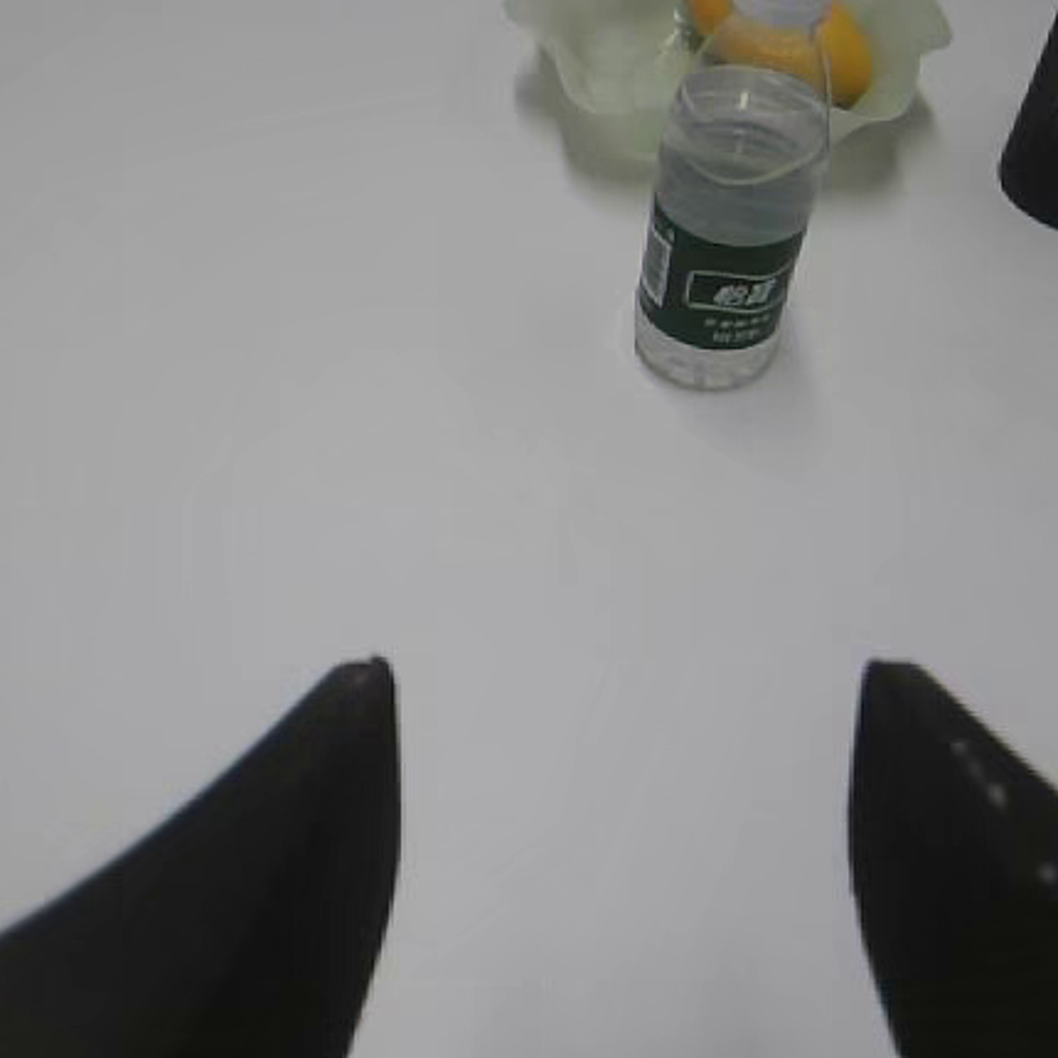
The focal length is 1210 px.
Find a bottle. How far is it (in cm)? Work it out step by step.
Location: (746, 146)
Edges: (663, 138), (820, 177)
Size in pixels = √((820 - 663)² + (177 - 138)²) = 162 px
Real size ≈ 5.6 cm
Depth = focal length × real size / size in pixels = 1210 × 5.6 / 162 = 41.8 cm
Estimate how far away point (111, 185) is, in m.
0.53
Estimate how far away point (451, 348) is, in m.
0.48
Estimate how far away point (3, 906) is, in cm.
33.1
